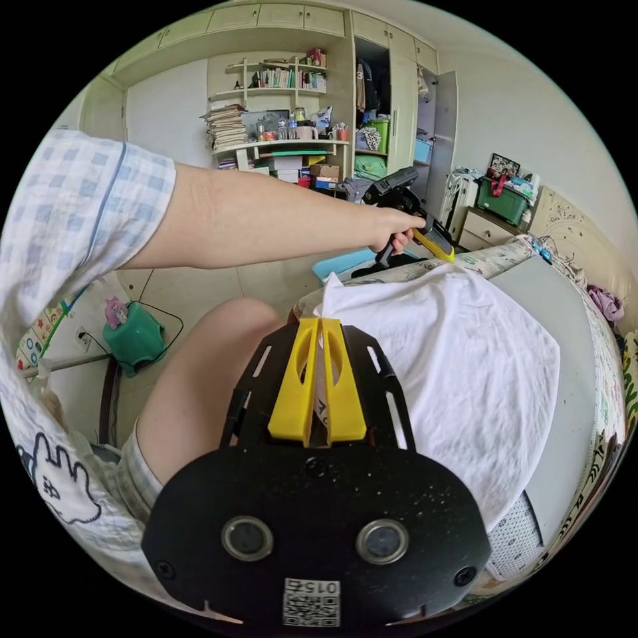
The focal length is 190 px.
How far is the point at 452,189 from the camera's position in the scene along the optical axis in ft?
5.843

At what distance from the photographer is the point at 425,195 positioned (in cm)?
281.0

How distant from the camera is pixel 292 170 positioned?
2163mm

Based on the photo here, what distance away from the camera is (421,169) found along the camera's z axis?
2.464 metres

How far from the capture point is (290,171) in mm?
2152

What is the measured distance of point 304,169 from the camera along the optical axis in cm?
227.1
